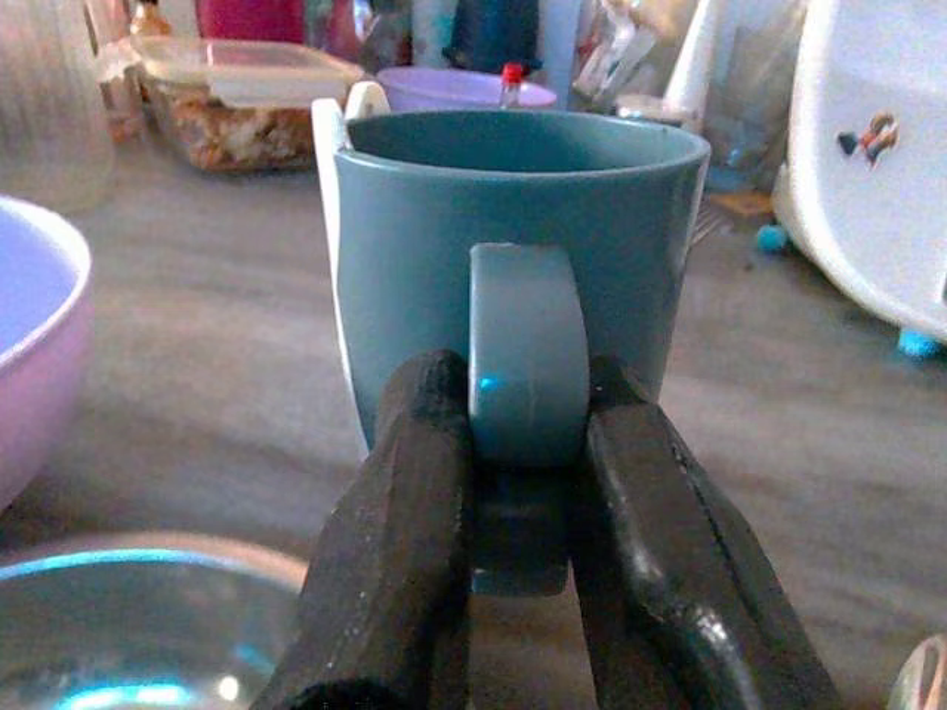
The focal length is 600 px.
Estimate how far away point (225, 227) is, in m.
0.328
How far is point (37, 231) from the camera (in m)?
0.155
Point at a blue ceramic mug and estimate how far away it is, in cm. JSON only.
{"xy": [514, 240], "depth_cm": 9.7}
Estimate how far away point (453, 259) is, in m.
0.099
